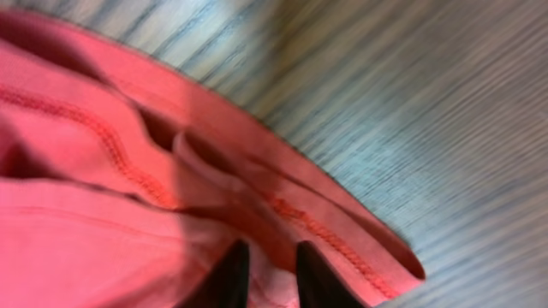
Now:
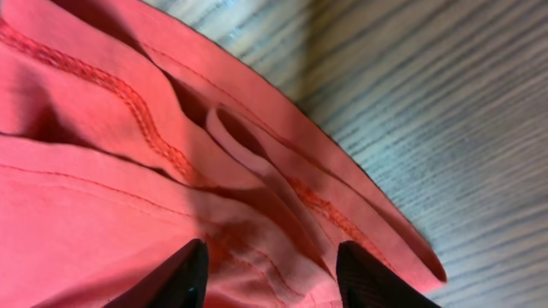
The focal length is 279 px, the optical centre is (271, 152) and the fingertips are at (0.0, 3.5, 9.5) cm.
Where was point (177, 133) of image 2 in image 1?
[148, 159]
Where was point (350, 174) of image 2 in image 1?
[321, 183]
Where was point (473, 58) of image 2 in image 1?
[421, 67]
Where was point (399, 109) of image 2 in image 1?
[359, 118]
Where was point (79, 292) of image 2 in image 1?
out of view
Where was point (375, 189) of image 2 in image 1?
[346, 195]
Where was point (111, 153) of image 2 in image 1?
[86, 183]
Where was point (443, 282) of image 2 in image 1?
[422, 279]
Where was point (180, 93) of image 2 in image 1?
[148, 119]
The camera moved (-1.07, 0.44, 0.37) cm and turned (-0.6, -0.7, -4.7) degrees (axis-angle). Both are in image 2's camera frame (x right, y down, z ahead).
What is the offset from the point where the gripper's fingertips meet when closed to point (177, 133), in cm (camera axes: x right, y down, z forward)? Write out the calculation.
In image 1: (148, 159)
Lens distortion: small
With the camera's turn undone = (148, 159) rotated by (0.6, 0.7, 4.7) degrees = (152, 146)
Shift in x = 152 - 177 = -25 px
Pixels from centre = 152 - 271 = -119 px
Depth = (focal length × move right - pixels from centre × move ahead) / shift = (279 × (-1.07) - (-119) × 0.37) / (-25) = (-298.53 - (-44.03)) / (-25) = -254.5 / (-25) = 10.2 cm
Right of the camera = (x - centre x) × depth / focal length = (177 - 271) × 10.2 / 279 = -3.4 cm
Down from the camera = (y - centre y) × depth / focal length = (133 - 152) × 10.2 / 279 = -0.7 cm
From the fingertips = (right, down, depth) - fingertips = (-3.4, -0.7, 10.2) - (0.0, 3.5, 9.5) = (-3.4, -4.2, 0.7) cm
Between the fingers? no
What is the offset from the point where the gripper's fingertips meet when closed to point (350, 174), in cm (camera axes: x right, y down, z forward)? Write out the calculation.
In image 1: (321, 183)
Lens distortion: small
With the camera's turn undone = (321, 183) rotated by (0.6, 0.7, 4.7) degrees = (322, 184)
Shift in x = 322 - 350 = -28 px
Pixels from centre = 322 - 271 = 51 px
Depth = (focal length × move right - pixels from centre × move ahead) / shift = (279 × (-1.07) - 51 × 0.37) / (-28) = (-298.53 - 18.87) / (-28) = -317.4 / (-28) = 11.3 cm
Right of the camera = (x - centre x) × depth / focal length = (350 - 271) × 11.3 / 279 = 3.2 cm
Down from the camera = (y - centre y) × depth / focal length = (174 - 152) × 11.3 / 279 = 0.9 cm
From the fingertips = (right, down, depth) - fingertips = (3.2, 0.9, 11.3) - (0.0, 3.5, 9.5) = (3.2, -2.6, 1.8) cm
Between the fingers? no
